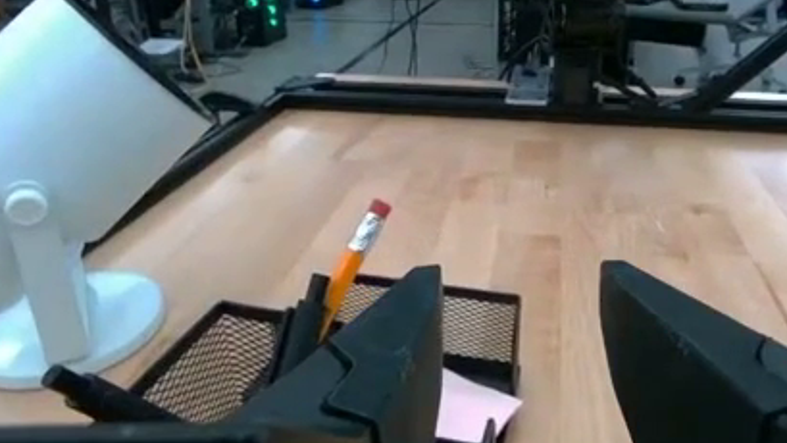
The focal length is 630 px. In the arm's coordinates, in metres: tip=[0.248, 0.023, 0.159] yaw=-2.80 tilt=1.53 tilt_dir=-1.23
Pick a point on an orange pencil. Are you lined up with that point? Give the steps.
Orange pencil: pixel (378, 214)
Going straight down, the gripper lands: below the image
Gap right in the image: about -0.038 m
Gap up in the image: about 0.099 m
Image right, in the arm's axes = (cos(yaw), sin(yaw)) = (cos(-2.80), sin(-2.80)) = (-0.942, -0.335)
Image up, in the arm's axes = (-sin(yaw), cos(yaw)) = (0.335, -0.942)
Move = gap right * image right + gap up * image up = -0.038 * (-0.942, -0.335) + 0.099 * (0.335, -0.942) = (0.069, -0.081) m
Target = tip + move = (0.248, 0.023) + (0.069, -0.081) = (0.317, -0.058) m
Distance to move = sqrt(0.069^2 + (-0.081)^2) = 0.106 m
Lined up (within 0.02 m)? 0.106 >= 0.02, so no
